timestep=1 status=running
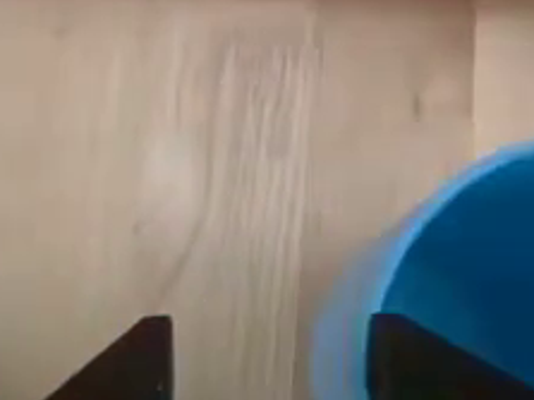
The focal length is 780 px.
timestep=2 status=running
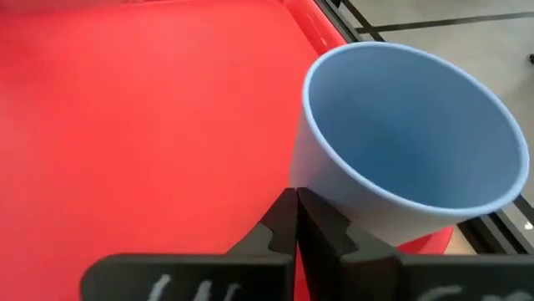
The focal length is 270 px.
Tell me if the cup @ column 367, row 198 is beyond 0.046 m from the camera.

Yes

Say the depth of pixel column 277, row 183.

0.186 m

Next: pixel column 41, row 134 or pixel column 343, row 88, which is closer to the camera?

Pixel column 343, row 88

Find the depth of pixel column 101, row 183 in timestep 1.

0.211 m

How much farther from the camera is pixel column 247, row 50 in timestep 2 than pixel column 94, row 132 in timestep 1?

0.052 m

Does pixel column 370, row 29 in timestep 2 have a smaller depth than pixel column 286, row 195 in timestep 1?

No

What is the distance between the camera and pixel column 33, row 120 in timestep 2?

0.197 m

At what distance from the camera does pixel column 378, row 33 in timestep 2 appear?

1.792 m

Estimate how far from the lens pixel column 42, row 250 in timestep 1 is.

0.206 m

